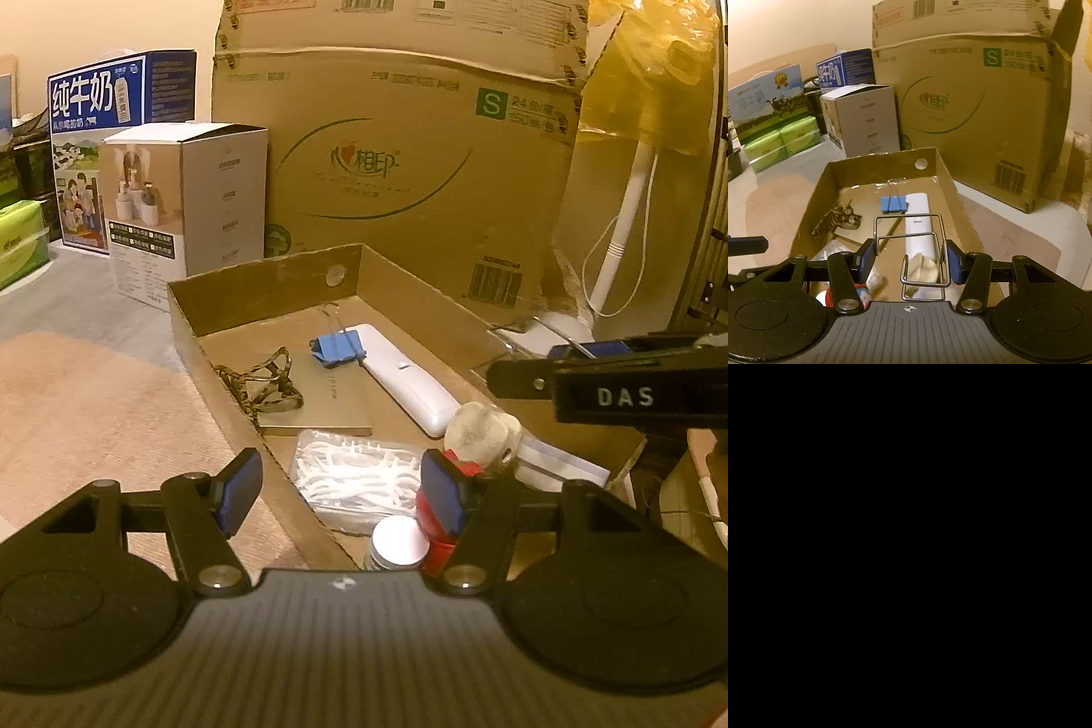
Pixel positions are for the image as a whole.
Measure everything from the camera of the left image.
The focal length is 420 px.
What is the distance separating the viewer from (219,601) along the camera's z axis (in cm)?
5.3

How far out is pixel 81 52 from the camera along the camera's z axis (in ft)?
2.948

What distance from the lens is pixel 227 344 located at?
368 mm

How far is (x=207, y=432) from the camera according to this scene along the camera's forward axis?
0.936ft

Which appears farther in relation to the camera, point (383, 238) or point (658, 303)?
point (658, 303)

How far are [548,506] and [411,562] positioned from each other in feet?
0.414

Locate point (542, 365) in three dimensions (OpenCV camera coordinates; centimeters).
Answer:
(7.7, 0.1, 16.8)

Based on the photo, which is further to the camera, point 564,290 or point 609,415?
point 564,290

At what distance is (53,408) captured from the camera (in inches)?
10.73

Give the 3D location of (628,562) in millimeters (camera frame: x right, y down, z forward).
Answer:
(47, 35, 57)

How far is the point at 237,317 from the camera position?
0.383 metres

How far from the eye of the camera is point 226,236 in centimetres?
39.9

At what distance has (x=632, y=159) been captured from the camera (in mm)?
686

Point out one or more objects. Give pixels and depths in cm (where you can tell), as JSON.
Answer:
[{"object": "red bottle", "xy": [437, 519]}, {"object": "pink rug", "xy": [63, 414], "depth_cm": 27.0}, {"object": "braided cord", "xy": [264, 386]}, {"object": "white-capped jar", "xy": [399, 540], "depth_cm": 20.3}, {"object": "flat tan card", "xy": [319, 401], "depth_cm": 31.6}, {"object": "white fan pole", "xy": [628, 207], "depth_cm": 70.3}]

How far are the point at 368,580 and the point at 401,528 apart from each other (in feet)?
0.521

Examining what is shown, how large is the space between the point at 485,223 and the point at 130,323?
0.378 metres

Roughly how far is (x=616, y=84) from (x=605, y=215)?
31.3 cm

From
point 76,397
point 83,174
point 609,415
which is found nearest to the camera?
point 609,415
